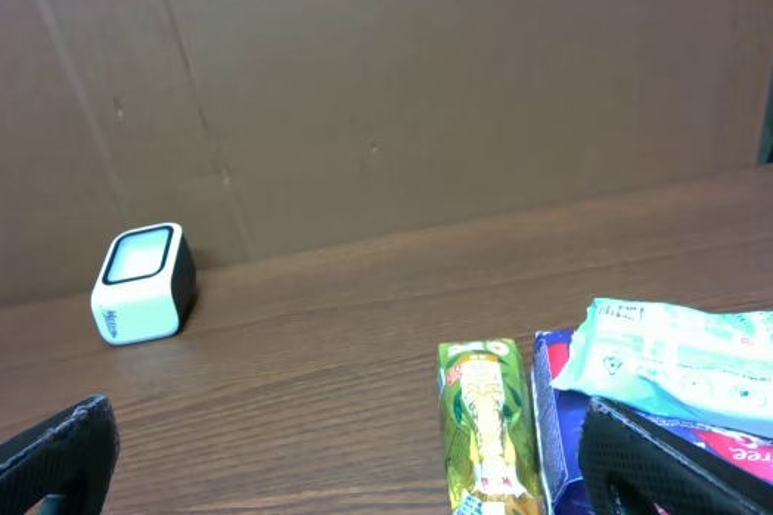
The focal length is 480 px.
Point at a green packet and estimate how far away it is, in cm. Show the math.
Location: (486, 410)
Edges: (443, 434), (532, 424)
Apparent span = sqrt((532 - 443)^2 + (434 - 424)^2) = 90 px
True span: about 5.3 cm
Depth = focal length * true span / apparent span = 480 * 5.3 / 90 = 28.3 cm
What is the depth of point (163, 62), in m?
0.56
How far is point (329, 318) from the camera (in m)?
0.48
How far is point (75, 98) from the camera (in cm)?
58.2
